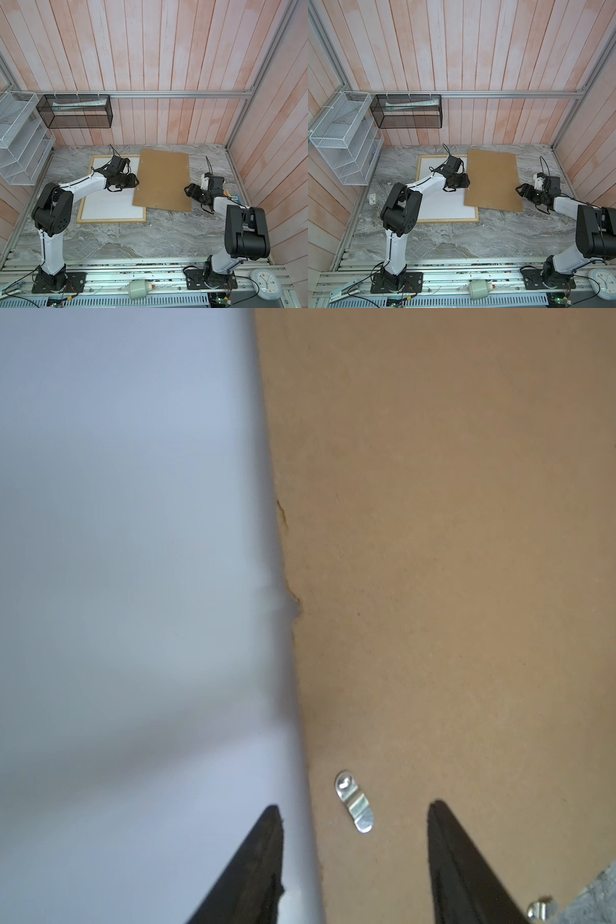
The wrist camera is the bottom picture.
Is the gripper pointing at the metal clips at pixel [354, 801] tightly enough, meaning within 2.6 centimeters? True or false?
false
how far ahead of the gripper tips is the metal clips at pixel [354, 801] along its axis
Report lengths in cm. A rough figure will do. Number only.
4
